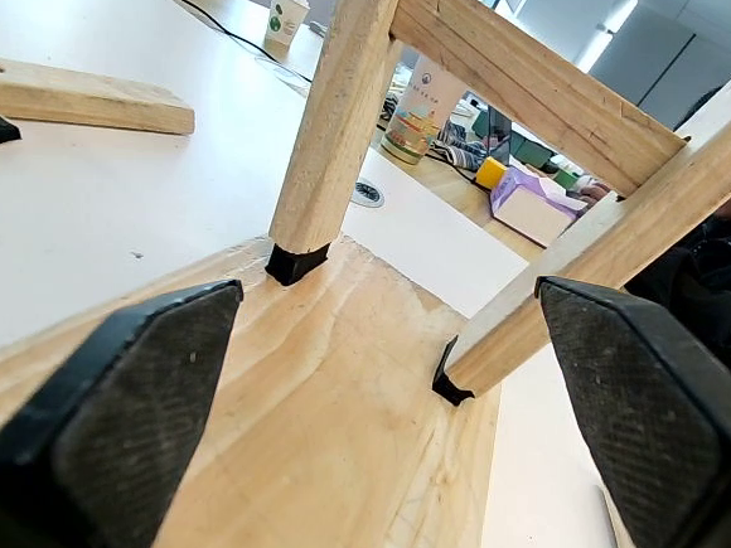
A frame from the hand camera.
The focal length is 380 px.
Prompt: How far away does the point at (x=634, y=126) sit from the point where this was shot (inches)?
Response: Roughly 4.8in

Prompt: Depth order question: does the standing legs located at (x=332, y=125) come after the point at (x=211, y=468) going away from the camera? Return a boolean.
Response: True

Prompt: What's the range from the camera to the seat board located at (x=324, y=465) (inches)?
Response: Roughly 5.2in

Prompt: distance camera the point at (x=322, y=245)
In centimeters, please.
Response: Roughly 19.8cm

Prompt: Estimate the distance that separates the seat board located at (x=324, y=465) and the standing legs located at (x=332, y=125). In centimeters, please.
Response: Roughly 12.5cm

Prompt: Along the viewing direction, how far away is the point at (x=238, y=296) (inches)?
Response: Roughly 3.9in

